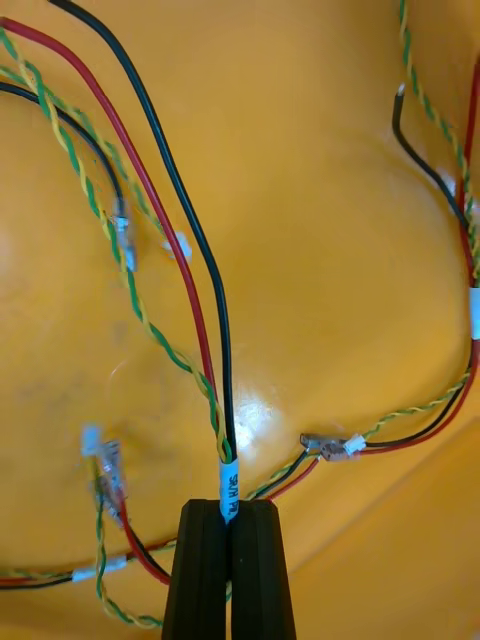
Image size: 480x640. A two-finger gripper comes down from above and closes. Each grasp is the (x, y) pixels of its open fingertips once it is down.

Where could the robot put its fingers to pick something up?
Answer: [[84, 253], [172, 246]]

